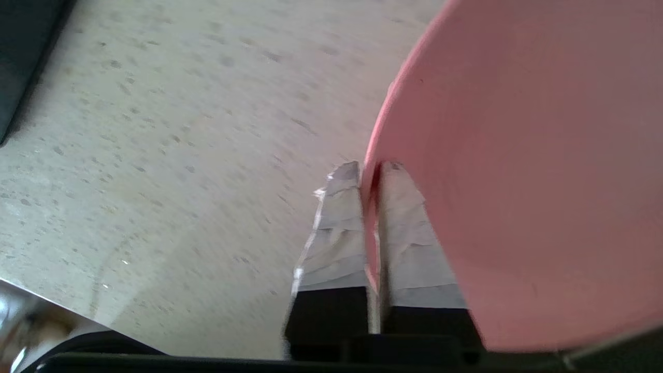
What's the depth of the surface at (60,29) in this frame? Measure in cm.
13.6
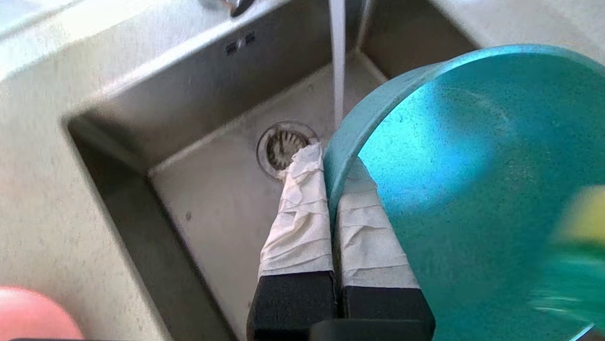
What's the depth of the drain located at (283,146) in this frame? Measure in cm.
61.7
